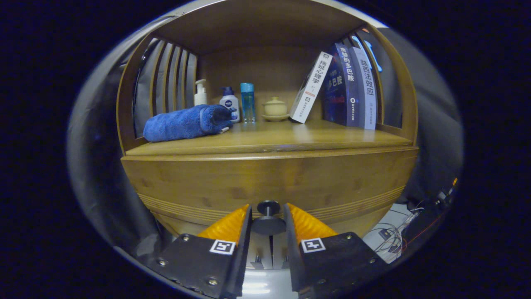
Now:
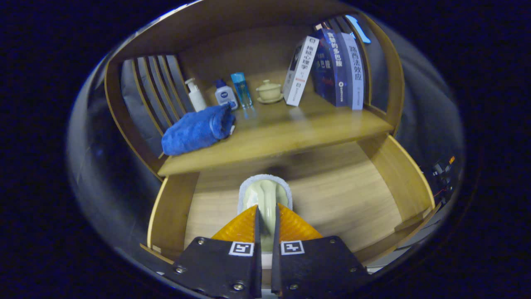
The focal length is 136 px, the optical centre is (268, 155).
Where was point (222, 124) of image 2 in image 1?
[214, 117]
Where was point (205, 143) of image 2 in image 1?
[188, 133]
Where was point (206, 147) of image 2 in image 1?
[188, 138]
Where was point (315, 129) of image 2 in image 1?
[324, 136]
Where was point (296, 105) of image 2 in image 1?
[302, 122]
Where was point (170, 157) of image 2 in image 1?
[148, 143]
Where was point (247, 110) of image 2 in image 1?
[247, 124]
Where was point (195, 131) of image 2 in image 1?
[182, 115]
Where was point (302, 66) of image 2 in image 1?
[314, 79]
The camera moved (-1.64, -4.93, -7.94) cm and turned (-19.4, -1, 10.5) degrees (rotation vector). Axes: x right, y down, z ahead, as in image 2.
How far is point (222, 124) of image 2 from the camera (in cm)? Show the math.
Match in image 1: (214, 117)
Lens distortion: too large to triangulate
Depth ≈ 25.5 cm
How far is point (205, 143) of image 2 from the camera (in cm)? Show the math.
Match in image 1: (188, 133)
Lens distortion: too large to triangulate
Depth ≈ 25.8 cm
